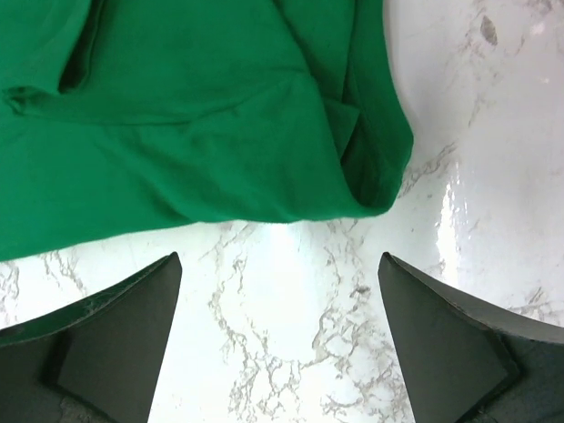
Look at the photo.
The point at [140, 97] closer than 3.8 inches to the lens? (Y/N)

N

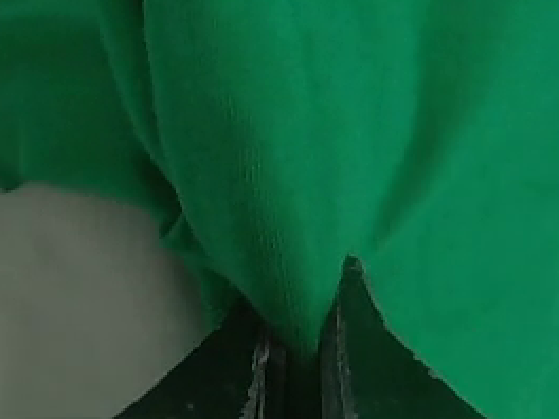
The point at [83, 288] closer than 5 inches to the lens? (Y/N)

N

